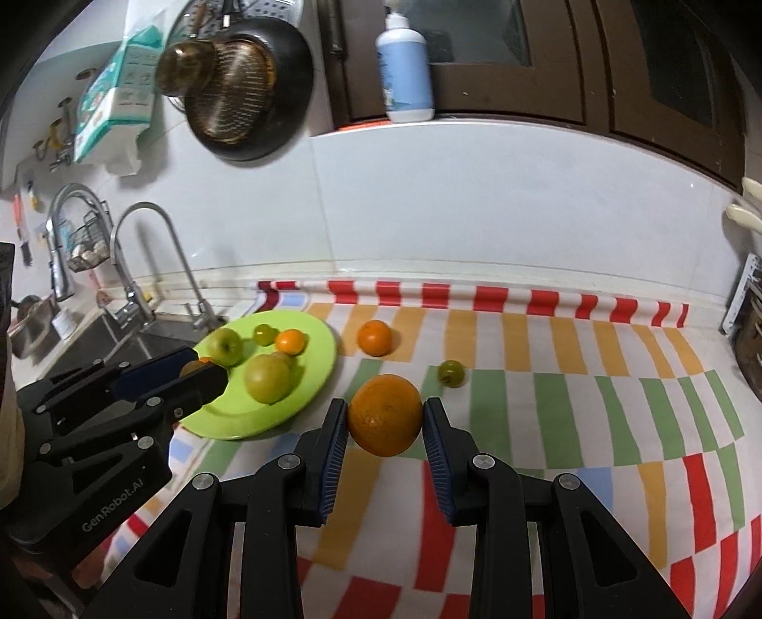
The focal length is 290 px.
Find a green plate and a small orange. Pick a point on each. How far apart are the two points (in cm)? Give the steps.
Green plate: at (234, 415), depth ≈ 27.3 cm
Small orange: at (374, 336), depth ≈ 32.5 cm
Difference across the image ≈ 17.1 cm
Depth difference = 32.5 - 27.3 = 5.2 cm
Distance = sqrt(difference across the image^2 + depth difference^2) = sqrt(17.1^2 + 5.2^2) = 17.9 cm
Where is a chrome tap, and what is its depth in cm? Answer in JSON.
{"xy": [207, 321], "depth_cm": 43.4}
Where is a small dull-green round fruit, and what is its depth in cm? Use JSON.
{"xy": [451, 373], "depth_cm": 27.9}
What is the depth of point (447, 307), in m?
0.398
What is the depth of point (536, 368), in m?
0.292
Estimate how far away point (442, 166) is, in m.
0.306
